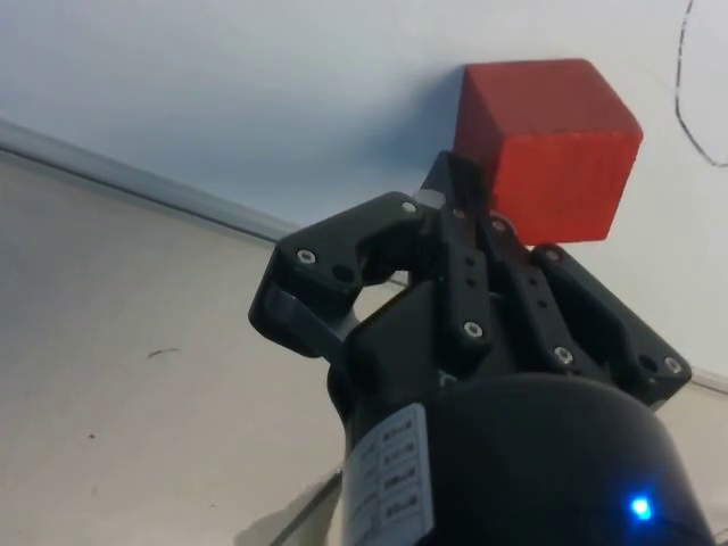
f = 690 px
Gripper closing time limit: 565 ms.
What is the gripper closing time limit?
The gripper closing time limit is 565 ms.
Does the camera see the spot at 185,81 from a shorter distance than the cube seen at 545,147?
Nope
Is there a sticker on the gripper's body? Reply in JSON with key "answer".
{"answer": "yes"}
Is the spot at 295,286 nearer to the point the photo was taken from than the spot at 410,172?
Yep
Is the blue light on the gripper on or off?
The blue light is on.
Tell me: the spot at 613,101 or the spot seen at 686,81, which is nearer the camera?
It looks like the spot at 613,101 is nearer.
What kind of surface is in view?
a pale, whitish flat surface with seams
